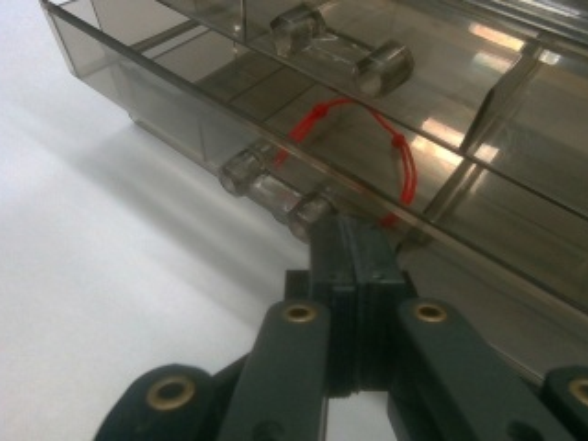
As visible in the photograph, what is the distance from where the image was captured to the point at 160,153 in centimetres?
19.3

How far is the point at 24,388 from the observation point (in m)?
0.128

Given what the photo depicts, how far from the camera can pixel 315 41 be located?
0.095m

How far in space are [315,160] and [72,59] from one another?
12.1 cm

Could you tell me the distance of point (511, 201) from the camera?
17.9 cm

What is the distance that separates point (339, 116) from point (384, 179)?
0.046 metres

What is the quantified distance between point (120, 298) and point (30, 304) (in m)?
0.031

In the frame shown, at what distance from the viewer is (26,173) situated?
0.182 m

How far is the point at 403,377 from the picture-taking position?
67 mm

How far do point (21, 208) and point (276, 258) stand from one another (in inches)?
4.35

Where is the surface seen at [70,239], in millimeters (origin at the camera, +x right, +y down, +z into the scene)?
(-90, 8, 163)

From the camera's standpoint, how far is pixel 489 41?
77mm

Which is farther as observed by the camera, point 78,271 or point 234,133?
point 78,271

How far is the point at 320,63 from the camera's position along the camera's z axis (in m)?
0.095

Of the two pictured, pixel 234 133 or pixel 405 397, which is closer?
pixel 405 397

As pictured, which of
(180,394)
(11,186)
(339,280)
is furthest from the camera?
(11,186)

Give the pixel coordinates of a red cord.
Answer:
(399,140)

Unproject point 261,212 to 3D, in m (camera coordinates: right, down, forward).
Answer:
(-0.014, -0.004, 0.174)
